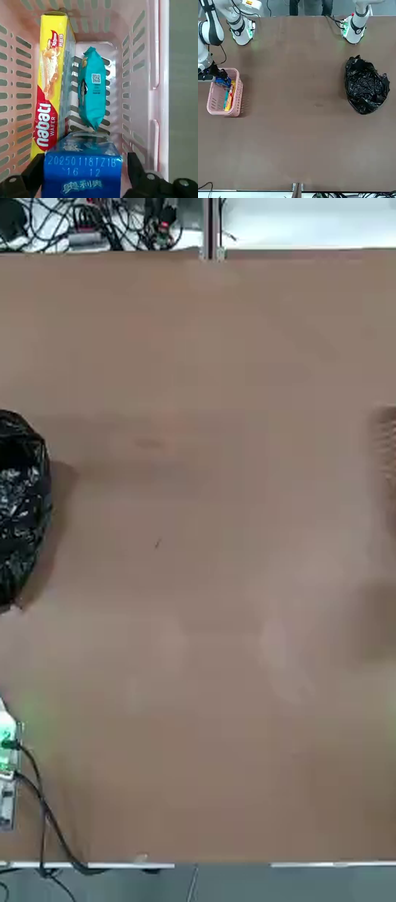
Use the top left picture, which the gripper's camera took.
up/down move to align with the small teal packet at (92, 92) (tool frame) (centimetres)	up 5
shift to point the fingers at the yellow wafer packet at (52, 82) (centimetres)	left 5 and up 7
distance from fingertips to the blue packet at (82, 171) (centimetres)	4
